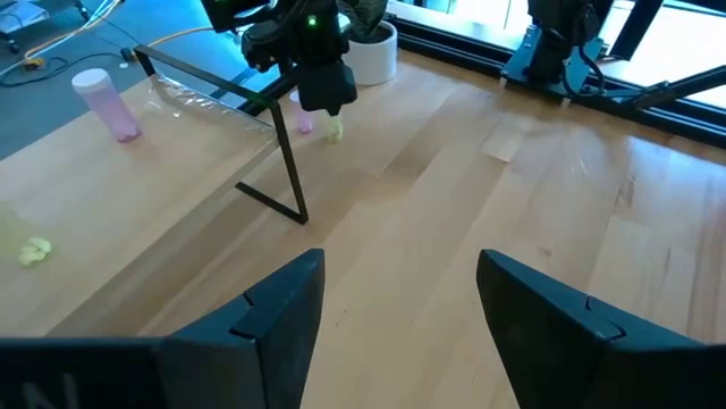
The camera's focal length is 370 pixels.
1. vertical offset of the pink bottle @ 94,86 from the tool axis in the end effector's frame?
About 47 millimeters up.
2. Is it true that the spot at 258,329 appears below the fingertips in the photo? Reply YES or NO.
YES.
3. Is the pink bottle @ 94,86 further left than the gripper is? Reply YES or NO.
YES
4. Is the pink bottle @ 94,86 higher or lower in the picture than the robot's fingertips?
In the picture, the pink bottle @ 94,86 appears higher than the robot's fingertips.
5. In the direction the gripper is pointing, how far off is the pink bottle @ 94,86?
223 millimeters from the fingertips.
